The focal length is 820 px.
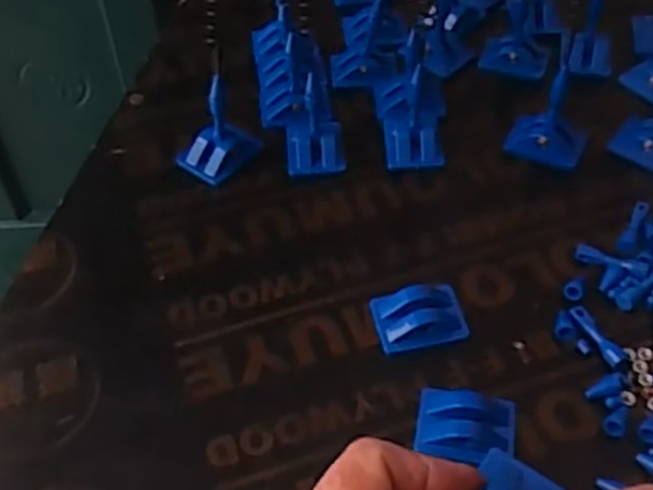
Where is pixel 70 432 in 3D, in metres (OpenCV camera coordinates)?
(-0.118, 0.087, 0.380)

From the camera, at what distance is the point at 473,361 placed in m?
0.40

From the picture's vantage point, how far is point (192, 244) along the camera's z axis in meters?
0.45

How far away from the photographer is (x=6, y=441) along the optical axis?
14.81 inches

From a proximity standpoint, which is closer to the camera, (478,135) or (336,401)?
(336,401)

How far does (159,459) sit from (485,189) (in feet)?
0.79

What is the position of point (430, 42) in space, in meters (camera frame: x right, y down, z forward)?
(0.070, -0.136, 0.548)

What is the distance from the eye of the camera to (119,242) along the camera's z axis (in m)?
0.45

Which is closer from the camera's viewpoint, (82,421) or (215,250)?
(82,421)

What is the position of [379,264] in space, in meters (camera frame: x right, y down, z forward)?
(0.029, 0.011, 0.440)

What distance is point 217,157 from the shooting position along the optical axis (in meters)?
0.49

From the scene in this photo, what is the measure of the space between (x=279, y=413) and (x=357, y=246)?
10.8cm

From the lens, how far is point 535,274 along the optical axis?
434 mm

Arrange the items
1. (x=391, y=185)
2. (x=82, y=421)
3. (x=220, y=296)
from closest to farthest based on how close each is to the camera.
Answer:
(x=82, y=421), (x=220, y=296), (x=391, y=185)

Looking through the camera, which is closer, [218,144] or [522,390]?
[522,390]

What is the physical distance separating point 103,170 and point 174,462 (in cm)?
20.1

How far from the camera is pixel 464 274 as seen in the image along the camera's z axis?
435mm

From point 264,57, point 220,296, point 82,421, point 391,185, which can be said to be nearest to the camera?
point 82,421

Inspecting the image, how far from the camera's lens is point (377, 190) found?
476 mm

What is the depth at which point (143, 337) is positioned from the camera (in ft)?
1.35

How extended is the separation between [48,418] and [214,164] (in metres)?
0.18

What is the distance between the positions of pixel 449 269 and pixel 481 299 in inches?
1.04

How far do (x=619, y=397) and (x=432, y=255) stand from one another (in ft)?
0.40
